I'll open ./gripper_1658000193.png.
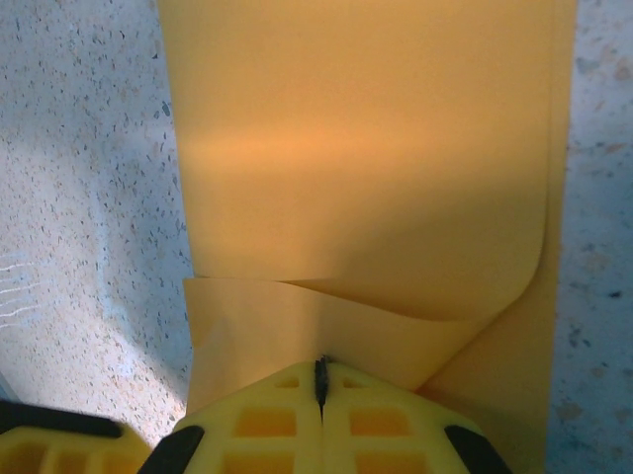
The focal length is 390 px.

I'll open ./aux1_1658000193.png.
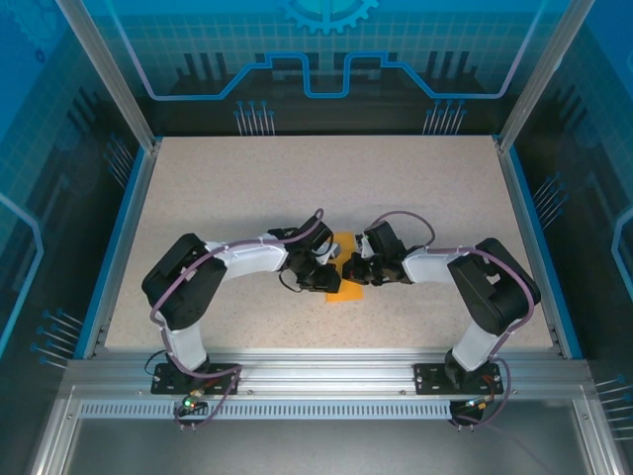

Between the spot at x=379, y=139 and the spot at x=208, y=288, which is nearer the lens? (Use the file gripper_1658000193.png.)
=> The spot at x=379, y=139.
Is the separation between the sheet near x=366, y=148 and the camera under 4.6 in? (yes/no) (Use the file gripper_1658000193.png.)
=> Yes.
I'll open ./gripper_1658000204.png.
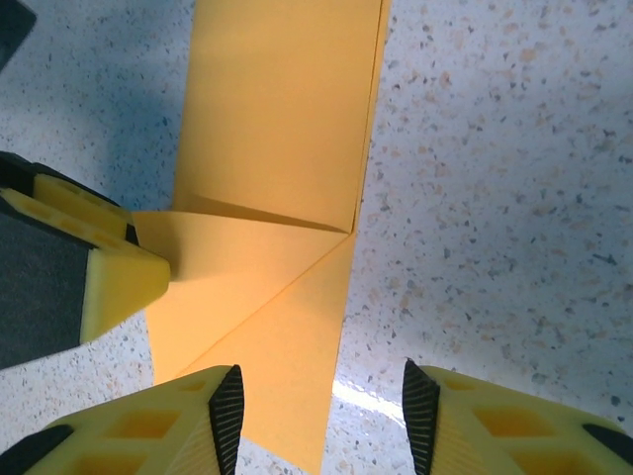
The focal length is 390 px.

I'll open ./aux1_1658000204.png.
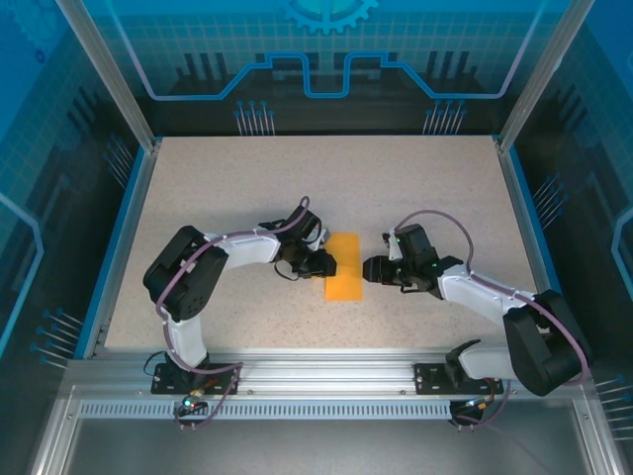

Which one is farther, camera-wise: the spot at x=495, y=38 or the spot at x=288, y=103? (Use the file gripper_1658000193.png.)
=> The spot at x=288, y=103.
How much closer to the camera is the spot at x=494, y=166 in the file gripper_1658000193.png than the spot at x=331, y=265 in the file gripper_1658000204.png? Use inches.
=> 3.3 in.
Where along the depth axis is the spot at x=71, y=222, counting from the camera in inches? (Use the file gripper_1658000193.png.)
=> About 7.4 in.
